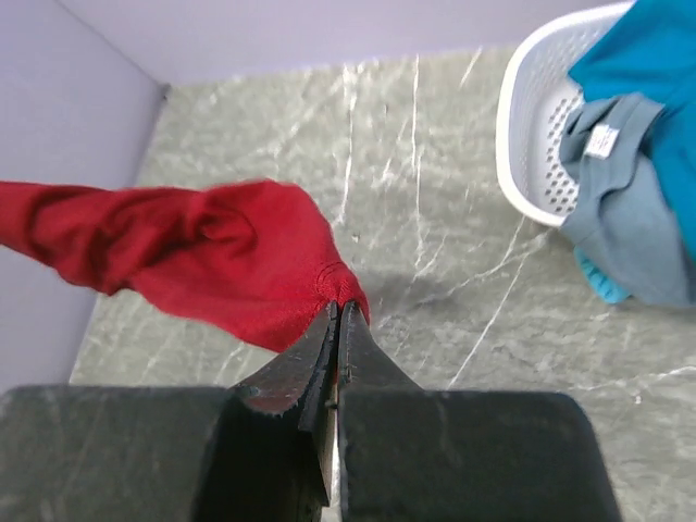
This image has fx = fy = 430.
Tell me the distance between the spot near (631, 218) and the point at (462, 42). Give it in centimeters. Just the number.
36.1

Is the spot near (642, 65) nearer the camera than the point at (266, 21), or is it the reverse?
spot near (642, 65)

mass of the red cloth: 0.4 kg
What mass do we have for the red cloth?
0.4 kg

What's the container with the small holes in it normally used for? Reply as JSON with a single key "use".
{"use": "holding laundry or other household items"}

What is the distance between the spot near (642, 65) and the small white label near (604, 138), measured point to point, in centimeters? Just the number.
11.4

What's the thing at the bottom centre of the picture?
It's the gripper, with its two dark jaws.

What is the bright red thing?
It's a piece of red fabric, possibly a garment.

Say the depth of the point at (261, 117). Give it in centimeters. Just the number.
73.4

